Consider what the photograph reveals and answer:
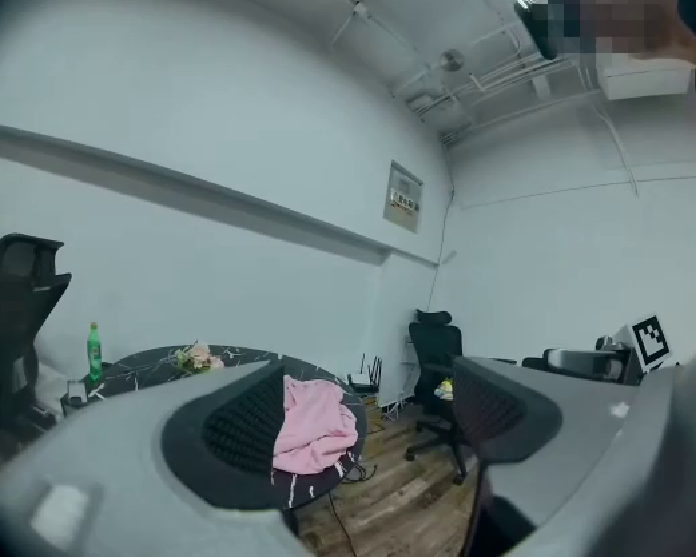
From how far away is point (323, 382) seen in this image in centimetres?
68.8

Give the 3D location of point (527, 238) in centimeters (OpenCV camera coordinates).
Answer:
(149.8, -31.6, 130.1)

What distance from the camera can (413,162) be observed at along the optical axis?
1.666 meters

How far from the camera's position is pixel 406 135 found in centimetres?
160.3

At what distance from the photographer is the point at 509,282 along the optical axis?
1.387 meters

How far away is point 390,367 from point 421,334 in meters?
0.422

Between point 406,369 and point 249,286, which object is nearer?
point 249,286

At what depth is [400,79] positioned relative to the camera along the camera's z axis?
1.365 meters

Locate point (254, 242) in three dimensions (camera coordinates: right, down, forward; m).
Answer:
(-0.562, -0.209, 1.153)

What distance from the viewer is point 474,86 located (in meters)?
1.166

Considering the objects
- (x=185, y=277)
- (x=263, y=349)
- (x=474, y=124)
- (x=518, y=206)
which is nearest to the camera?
(x=185, y=277)

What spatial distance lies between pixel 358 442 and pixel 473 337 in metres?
1.565

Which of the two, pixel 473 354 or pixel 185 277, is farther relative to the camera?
pixel 473 354

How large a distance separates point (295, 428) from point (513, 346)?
1675 mm

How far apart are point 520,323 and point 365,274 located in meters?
1.330

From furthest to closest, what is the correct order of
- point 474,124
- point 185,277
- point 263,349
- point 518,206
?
point 474,124, point 518,206, point 263,349, point 185,277

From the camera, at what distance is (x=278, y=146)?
1.025 meters

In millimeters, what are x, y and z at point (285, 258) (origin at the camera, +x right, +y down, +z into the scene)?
(-400, -124, 1261)

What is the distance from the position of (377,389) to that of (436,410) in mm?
437

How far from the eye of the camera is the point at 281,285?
125.8 centimetres

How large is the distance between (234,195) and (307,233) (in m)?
0.514

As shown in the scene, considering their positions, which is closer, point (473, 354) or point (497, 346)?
point (497, 346)

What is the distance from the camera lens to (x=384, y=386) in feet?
5.532
